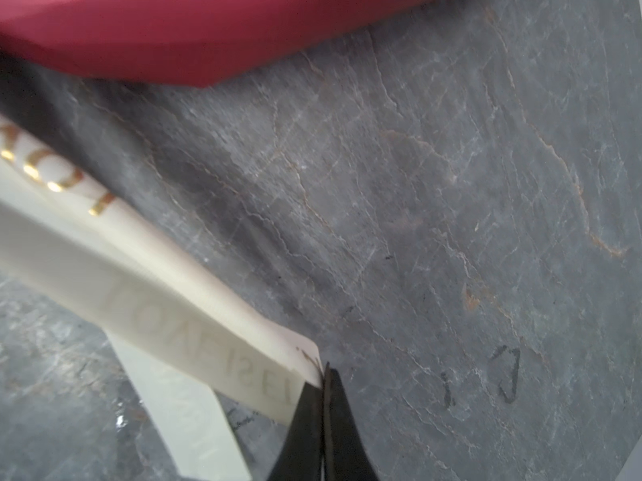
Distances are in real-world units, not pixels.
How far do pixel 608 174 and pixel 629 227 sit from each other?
2.68 inches

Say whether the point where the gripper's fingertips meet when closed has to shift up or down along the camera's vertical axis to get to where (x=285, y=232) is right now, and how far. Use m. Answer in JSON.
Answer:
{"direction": "up", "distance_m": 0.051}

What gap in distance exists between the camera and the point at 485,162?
0.19 meters

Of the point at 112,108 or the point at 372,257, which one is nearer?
the point at 112,108

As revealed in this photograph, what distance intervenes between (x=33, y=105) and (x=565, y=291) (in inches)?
14.09

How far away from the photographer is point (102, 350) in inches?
4.38

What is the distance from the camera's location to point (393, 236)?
0.16m

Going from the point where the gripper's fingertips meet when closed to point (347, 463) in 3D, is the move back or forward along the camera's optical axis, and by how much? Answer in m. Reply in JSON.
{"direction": "back", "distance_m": 0.037}

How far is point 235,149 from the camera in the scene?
12.3 cm

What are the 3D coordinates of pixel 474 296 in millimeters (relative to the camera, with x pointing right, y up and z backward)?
(109, -37, -193)

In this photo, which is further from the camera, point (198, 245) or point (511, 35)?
point (511, 35)

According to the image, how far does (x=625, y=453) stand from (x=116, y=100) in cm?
54.8

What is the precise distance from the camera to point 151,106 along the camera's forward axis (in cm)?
10.9

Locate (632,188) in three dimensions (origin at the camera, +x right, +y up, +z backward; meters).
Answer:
(0.315, 0.049, -0.270)

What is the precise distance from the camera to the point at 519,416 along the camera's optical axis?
226mm

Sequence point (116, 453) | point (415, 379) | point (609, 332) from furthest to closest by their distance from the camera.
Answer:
point (609, 332) → point (415, 379) → point (116, 453)

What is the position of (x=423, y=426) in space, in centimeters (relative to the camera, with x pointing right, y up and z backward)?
(6.9, -11.6, -18.5)

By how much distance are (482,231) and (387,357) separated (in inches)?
4.18

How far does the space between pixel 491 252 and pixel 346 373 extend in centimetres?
13.1

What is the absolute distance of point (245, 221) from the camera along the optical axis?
128mm

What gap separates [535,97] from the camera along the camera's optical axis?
0.20 metres

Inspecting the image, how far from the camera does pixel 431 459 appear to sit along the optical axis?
0.19m

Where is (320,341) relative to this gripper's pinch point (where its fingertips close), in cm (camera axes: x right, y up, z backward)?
(0.1, -0.4, -5.3)

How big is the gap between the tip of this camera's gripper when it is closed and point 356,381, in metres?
0.07

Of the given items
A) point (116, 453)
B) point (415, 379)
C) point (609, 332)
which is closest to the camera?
point (116, 453)

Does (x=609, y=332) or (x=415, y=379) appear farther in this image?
(x=609, y=332)

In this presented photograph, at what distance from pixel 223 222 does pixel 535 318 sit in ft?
0.82
